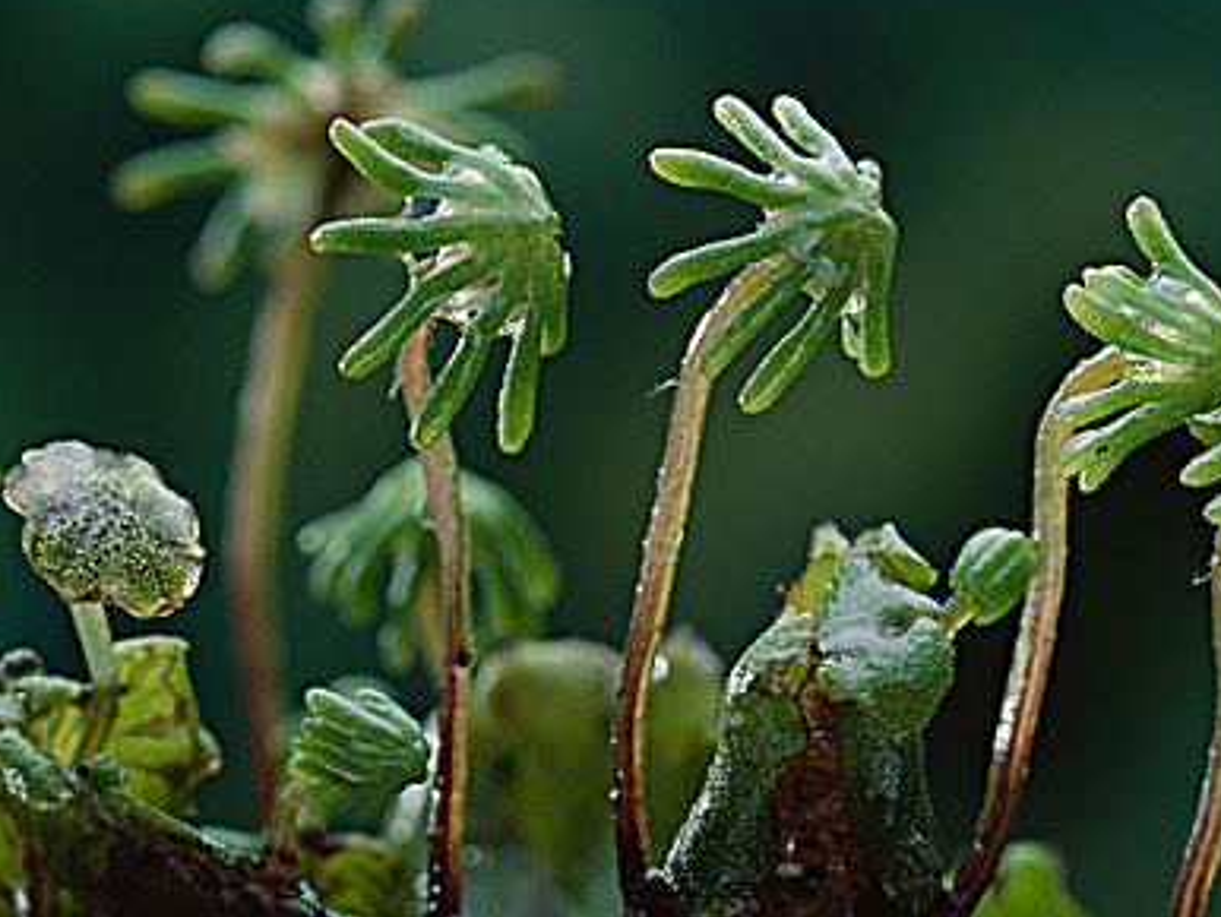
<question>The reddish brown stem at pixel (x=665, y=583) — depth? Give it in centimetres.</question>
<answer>Depth: 8.8 cm.</answer>
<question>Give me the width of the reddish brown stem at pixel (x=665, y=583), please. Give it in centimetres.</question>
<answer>About 0.1 cm across.</answer>
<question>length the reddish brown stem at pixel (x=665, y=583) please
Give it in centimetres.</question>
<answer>I'd guess 1.9 cm.</answer>
